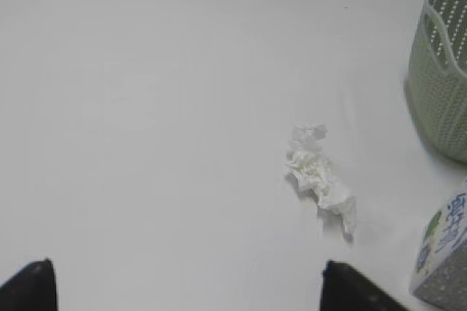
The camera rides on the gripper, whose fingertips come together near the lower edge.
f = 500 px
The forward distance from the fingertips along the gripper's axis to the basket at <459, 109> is 29 cm.
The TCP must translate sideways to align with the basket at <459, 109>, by 21 cm right.
